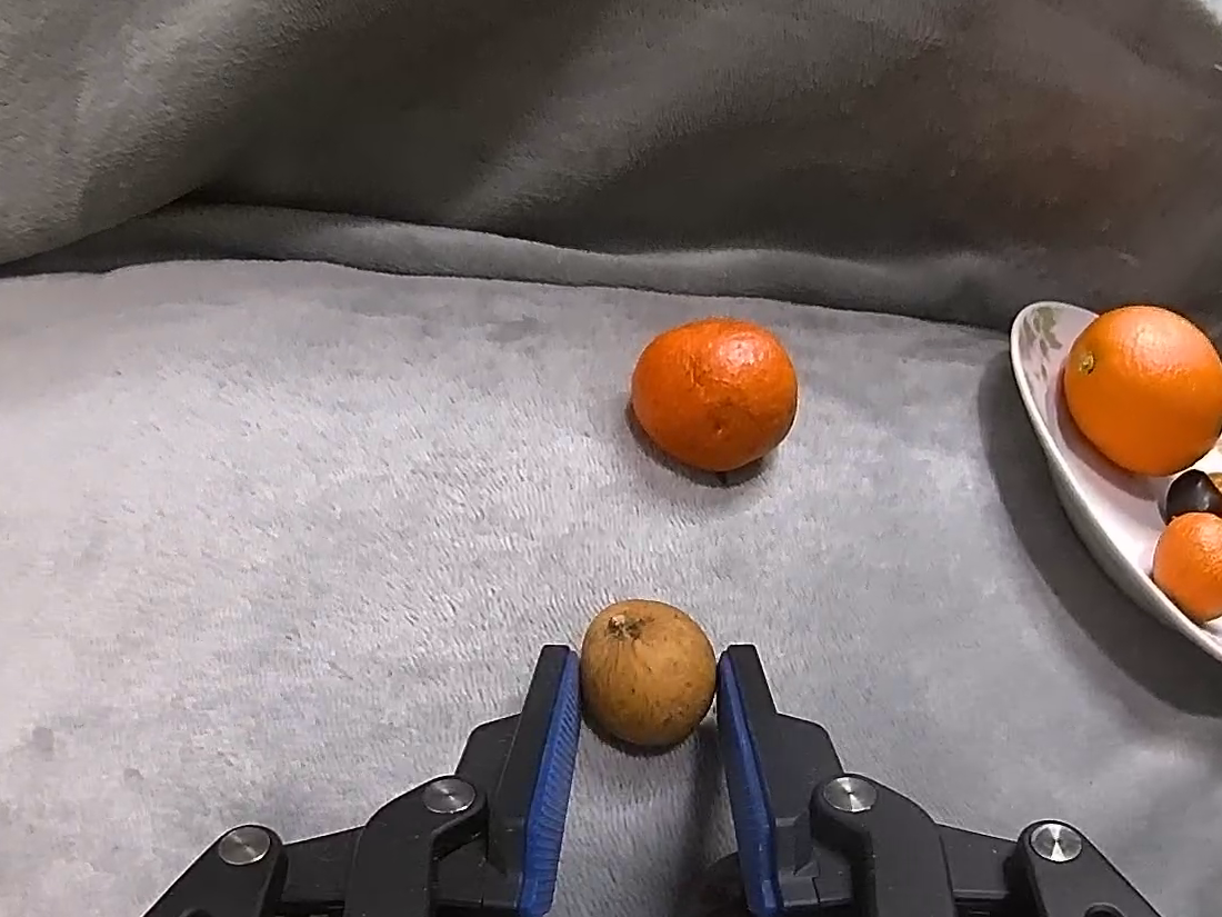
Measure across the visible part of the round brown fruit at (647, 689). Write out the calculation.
Actual size ≈ 2.7 cm
Endpoints: (647, 600), (647, 747)
Size in the image = 747 - 600 = 147 px
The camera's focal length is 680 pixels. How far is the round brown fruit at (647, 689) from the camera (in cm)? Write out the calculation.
Depth = focal length * actual size / size in the image = 680 * 2.7 / 147 = 12.5 cm
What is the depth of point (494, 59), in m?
0.163
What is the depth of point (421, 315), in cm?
18.1
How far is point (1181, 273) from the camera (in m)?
0.261
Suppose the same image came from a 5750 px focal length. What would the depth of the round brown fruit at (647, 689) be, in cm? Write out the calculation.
Depth = focal length * actual size / size in the image = 5750 * 2.7 / 147 = 105.6 cm
